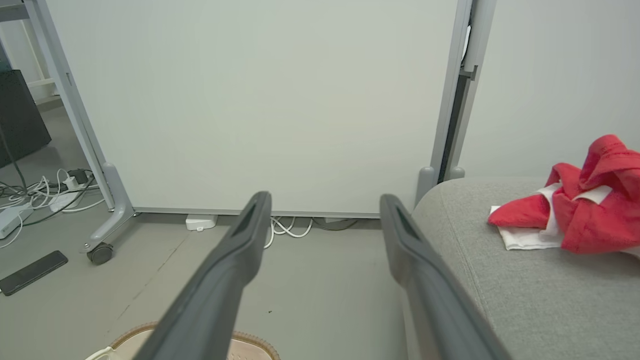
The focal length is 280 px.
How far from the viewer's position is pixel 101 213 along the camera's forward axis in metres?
1.03

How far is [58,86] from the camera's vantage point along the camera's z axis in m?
0.72

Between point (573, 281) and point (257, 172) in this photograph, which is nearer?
point (573, 281)

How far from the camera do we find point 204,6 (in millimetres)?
613

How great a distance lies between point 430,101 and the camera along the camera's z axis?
66.3 cm

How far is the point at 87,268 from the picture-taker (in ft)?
2.56

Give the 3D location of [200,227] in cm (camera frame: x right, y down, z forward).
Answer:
(-40.1, 15.8, 91.9)

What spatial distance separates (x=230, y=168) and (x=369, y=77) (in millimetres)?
460

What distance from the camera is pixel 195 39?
2.124 ft

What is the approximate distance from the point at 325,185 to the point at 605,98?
71.6cm

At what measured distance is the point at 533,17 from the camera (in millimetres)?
549

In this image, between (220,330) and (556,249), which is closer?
(220,330)

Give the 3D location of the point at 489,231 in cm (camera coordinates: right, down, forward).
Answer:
(21.3, 6.5, 33.5)

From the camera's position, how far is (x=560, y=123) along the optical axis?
0.65 meters

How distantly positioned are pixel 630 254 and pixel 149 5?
92.9 cm

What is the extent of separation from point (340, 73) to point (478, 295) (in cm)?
54.4

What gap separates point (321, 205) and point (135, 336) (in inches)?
21.12

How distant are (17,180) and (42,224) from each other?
604mm

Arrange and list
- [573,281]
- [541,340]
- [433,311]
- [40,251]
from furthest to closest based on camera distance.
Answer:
1. [40,251]
2. [573,281]
3. [541,340]
4. [433,311]

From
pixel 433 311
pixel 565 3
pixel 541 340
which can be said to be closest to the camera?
pixel 433 311

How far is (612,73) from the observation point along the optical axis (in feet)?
1.88

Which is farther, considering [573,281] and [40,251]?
[40,251]

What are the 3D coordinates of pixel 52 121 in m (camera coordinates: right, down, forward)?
(-2.243, -0.496, 2.267)
